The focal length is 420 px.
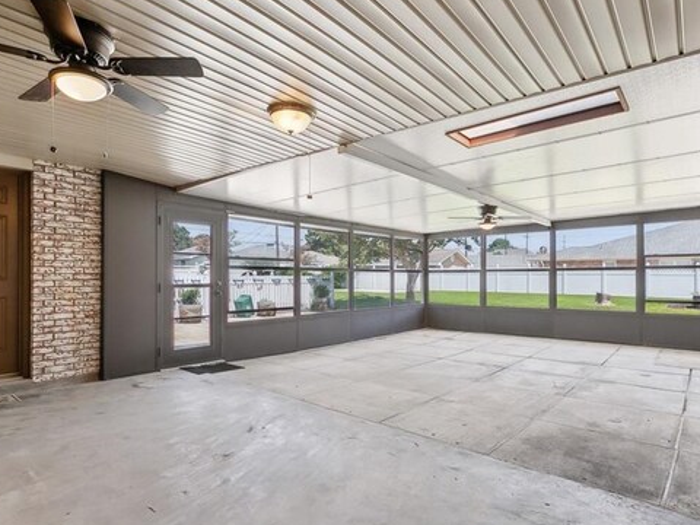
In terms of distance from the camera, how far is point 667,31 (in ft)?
7.79

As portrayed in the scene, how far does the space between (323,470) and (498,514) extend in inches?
44.9

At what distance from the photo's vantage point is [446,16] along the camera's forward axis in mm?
2296

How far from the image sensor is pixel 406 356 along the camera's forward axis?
7.35 meters

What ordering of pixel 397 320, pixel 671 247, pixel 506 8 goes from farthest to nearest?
pixel 397 320
pixel 671 247
pixel 506 8

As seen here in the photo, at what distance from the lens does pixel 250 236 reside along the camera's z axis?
7.32 meters

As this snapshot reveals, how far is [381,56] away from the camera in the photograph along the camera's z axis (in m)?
2.67

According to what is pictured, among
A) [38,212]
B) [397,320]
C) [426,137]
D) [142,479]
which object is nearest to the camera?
[142,479]

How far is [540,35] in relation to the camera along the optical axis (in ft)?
8.05

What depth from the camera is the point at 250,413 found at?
407 centimetres

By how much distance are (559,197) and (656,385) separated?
9.99ft

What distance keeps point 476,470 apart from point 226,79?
3.24 meters

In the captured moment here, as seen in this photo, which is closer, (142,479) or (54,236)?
(142,479)

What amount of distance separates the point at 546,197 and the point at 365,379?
13.7 feet

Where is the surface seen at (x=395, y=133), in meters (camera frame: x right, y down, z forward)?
(0.42, -1.20, 3.95)

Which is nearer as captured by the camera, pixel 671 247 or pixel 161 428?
pixel 161 428

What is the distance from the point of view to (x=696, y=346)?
8.07 m

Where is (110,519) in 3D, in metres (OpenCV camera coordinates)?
(-1.32, 1.42, 2.19)

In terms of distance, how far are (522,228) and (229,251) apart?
276 inches

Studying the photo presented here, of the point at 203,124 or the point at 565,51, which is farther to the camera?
the point at 203,124

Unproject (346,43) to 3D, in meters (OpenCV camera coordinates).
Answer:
(-0.03, -1.30, 2.51)

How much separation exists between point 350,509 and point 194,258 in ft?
16.4

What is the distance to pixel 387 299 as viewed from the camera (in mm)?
10438
